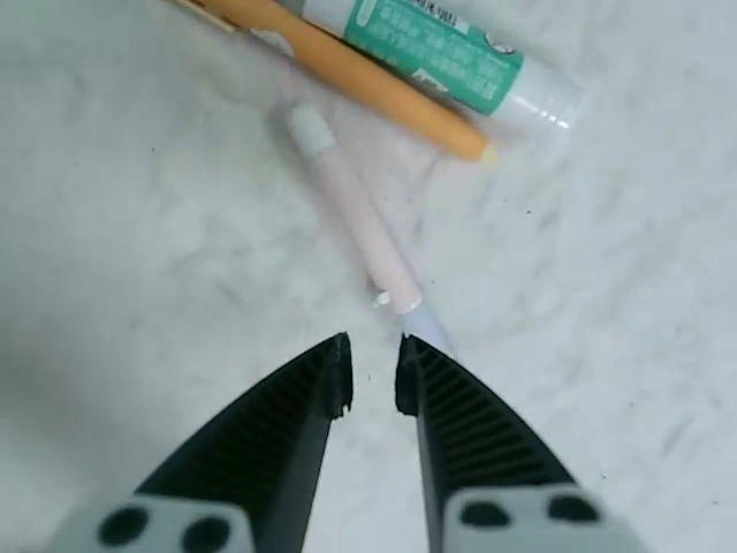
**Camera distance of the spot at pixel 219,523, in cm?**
7.3cm

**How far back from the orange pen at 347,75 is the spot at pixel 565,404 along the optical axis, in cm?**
4.1cm

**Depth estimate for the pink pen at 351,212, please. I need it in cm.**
16.7cm

